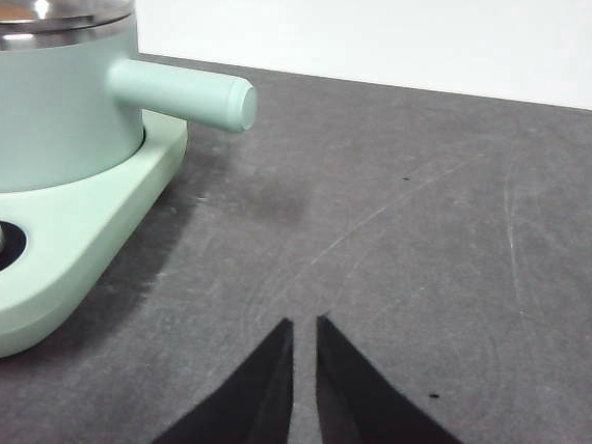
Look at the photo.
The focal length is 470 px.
Would someone who claims the pot seen at (58,83) lies left of the image centre be mistaken? -> no
To move the pot seen at (58,83) toward the middle of the image, do I slide it left or right? -> right
